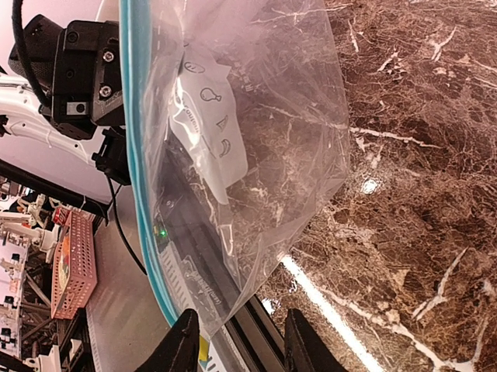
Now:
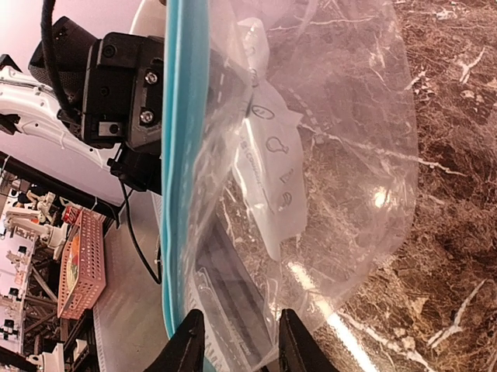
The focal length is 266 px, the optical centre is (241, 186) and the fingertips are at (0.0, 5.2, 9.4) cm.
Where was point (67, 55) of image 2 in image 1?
[42, 48]
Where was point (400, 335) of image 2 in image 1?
[383, 308]
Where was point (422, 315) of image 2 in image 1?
[404, 287]
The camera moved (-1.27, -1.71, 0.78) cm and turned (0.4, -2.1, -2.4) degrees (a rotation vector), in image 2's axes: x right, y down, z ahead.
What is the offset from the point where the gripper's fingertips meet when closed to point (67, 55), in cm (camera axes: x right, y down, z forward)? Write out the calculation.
Match in image 1: (42, 48)
Lens distortion: too large to triangulate
Depth by eye ≈ 16.0 cm
Right of the camera ≈ -13.7 cm
Down from the camera ≈ -10.3 cm
Offset = (right, down, depth) − fingertips = (-13.7, -10.3, 16.0) − (0.0, 5.2, 9.4) = (-13.7, -15.5, 6.6) cm
Is that point where the fingertips would close? no
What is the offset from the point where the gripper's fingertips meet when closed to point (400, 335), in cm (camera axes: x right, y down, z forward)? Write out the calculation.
Match in image 1: (383, 308)
Lens distortion: too large to triangulate
Depth by eye ≈ 17.5 cm
Right of the camera ≈ 13.6 cm
Down from the camera ≈ 12.7 cm
Offset = (right, down, depth) − fingertips = (13.6, 12.7, 17.5) − (0.0, 5.2, 9.4) = (13.6, 7.5, 8.1) cm
Is that point where the fingertips would close? no
